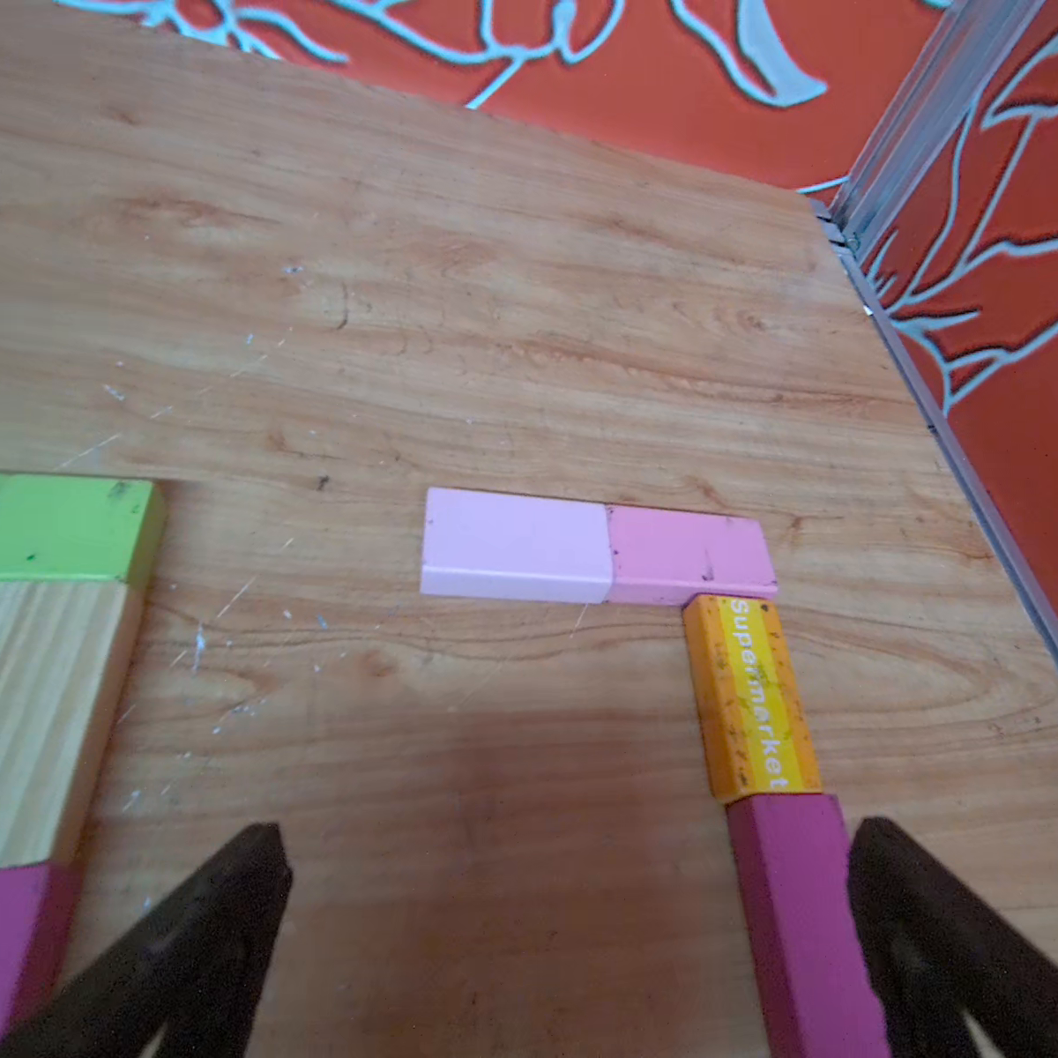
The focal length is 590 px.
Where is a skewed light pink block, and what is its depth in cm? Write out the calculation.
Location: (502, 545)
Opposite edges: (424, 540), (610, 553)
Size in the image = √((610 - 424)² + (553 - 540)²) = 186 px
Real size ≈ 5.9 cm
Depth = focal length · real size / size in the image = 590 · 5.9 / 186 = 18.7 cm
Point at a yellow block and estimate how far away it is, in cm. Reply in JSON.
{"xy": [761, 758], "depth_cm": 17.0}
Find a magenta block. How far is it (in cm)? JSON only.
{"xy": [820, 1001], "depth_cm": 14.0}
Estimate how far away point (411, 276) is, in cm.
27.5
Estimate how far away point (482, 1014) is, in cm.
13.5
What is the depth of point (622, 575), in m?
0.191
